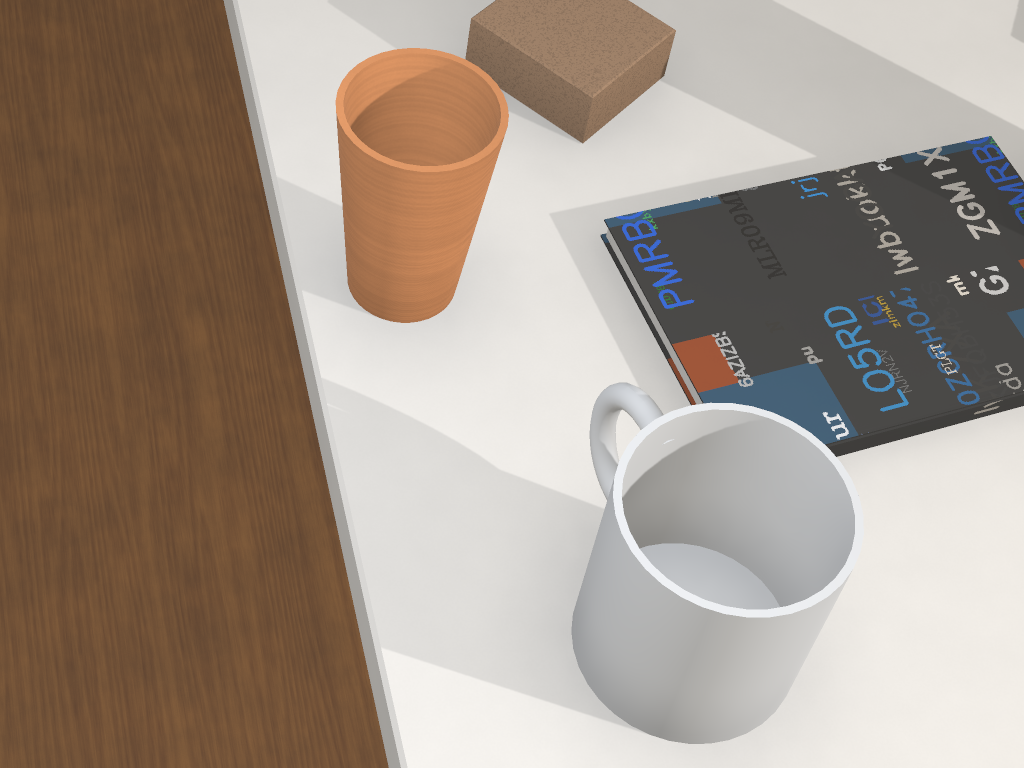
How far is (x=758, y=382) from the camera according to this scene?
0.76 m

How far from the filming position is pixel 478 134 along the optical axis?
2.390 ft

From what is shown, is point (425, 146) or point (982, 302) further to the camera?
point (982, 302)

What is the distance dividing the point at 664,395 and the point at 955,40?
0.935ft

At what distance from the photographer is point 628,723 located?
2.188 feet

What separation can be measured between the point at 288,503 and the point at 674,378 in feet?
3.34

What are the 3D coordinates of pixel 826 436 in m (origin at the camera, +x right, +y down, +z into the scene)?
(0.127, 0.021, 0.743)

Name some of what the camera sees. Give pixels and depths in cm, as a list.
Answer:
- book (843,293): 79.1 cm
- mug (722,543): 70.7 cm

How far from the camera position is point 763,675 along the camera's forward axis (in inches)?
24.79

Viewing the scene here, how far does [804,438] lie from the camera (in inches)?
25.18

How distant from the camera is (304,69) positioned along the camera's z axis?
2.781 feet

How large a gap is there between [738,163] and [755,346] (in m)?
0.12

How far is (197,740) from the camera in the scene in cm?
158.1

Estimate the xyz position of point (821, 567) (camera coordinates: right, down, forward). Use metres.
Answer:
(0.111, 0.066, 0.657)

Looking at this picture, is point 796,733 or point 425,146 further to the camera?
point 425,146

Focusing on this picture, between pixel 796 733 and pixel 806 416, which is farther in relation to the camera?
pixel 806 416

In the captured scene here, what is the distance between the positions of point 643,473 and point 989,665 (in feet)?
0.53

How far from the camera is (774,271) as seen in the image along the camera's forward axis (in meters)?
0.79
